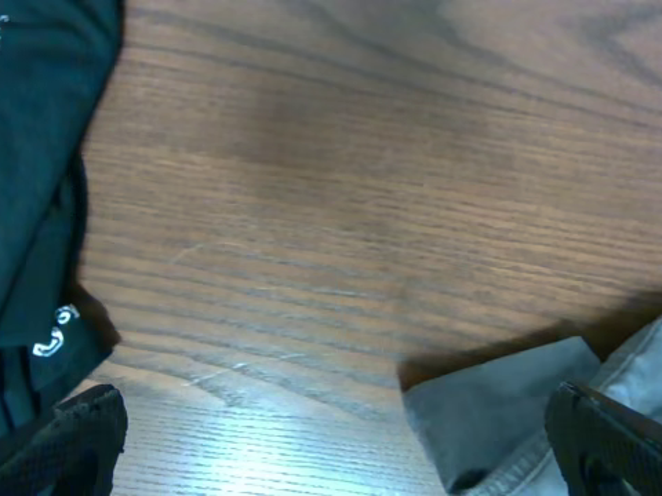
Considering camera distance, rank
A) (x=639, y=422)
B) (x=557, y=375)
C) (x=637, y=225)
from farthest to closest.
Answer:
(x=637, y=225) > (x=557, y=375) > (x=639, y=422)

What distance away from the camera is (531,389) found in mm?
241

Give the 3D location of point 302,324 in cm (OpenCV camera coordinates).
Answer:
(-1.6, 4.4, 26.0)

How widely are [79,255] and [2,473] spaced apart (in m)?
0.220

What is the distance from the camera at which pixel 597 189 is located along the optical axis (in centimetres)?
27.0

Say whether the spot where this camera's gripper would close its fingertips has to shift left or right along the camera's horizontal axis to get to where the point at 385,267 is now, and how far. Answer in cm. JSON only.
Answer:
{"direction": "right", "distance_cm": 3.1}

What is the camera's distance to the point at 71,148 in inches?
9.68

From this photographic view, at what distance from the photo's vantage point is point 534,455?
8.02 inches

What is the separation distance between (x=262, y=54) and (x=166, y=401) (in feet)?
0.689

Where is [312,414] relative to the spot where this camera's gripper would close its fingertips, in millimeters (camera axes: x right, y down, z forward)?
(-11, 62, 162)

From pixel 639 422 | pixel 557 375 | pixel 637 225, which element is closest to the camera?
pixel 639 422

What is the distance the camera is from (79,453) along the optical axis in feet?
0.260

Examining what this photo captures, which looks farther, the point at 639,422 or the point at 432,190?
the point at 432,190

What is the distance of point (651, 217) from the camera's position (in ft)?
0.887

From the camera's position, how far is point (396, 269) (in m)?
0.263

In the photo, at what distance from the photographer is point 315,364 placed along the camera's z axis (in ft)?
0.849

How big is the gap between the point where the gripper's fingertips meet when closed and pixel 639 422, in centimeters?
5.6

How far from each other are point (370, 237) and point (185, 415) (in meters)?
0.147

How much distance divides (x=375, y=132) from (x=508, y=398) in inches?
6.59

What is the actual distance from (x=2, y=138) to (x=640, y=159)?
36.6 cm

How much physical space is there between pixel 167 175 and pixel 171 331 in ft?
0.295

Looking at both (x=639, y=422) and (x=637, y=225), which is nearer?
(x=639, y=422)

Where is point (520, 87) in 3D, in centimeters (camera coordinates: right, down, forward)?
(11.7, -9.9, 27.2)

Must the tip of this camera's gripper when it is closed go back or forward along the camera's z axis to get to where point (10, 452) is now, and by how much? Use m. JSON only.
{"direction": "back", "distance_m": 0.031}

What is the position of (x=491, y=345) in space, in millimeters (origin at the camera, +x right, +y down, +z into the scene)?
(95, 57, 263)

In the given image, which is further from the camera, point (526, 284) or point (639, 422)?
point (526, 284)

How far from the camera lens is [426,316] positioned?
262 mm
